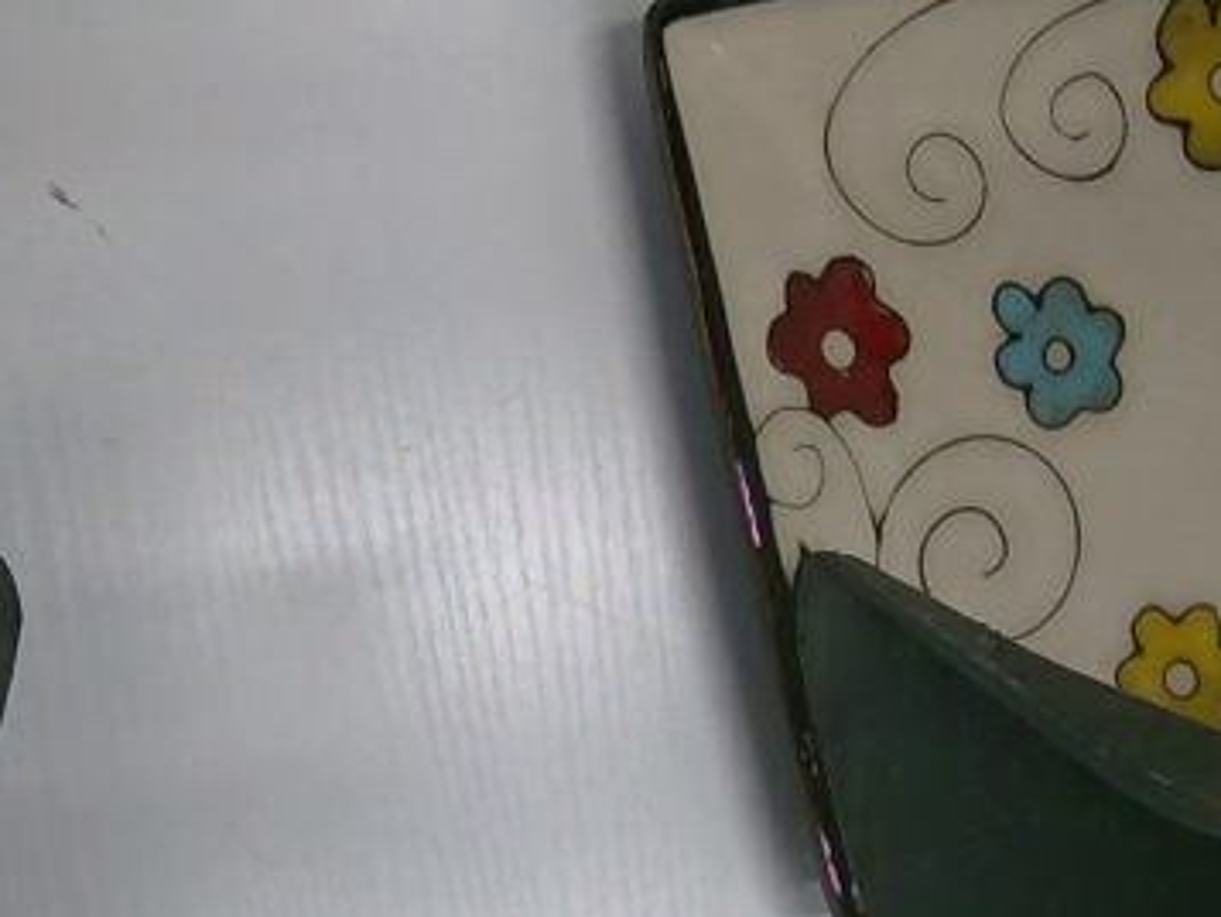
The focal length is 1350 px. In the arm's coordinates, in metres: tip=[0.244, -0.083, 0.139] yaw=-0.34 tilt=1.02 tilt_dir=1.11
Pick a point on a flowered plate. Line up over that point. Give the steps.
Flowered plate: pixel (1096, 343)
Where the gripper would land: (292, 592)
Error right in the image ≈ 0.186 m
Error up in the image ≈ 0.057 m
Image right, in the arm's axes = (cos(yaw), sin(yaw)) = (cos(-0.34), sin(-0.34)) = (0.943, -0.333)
Image up, in the arm's axes = (-sin(yaw), cos(yaw)) = (0.333, 0.943)
Move = error right × image right + error up × image up = 0.186 × (0.943, -0.333) + 0.057 × (0.333, 0.943) = (0.194, -0.008) m
Target = tip + move = (0.244, -0.083) + (0.194, -0.008) = (0.438, -0.091) m
Distance to move = √(0.194² + (-0.008)²) = 0.194 m
Lined up already (within 0.02 m)? 0.194 ≥ 0.02, so no
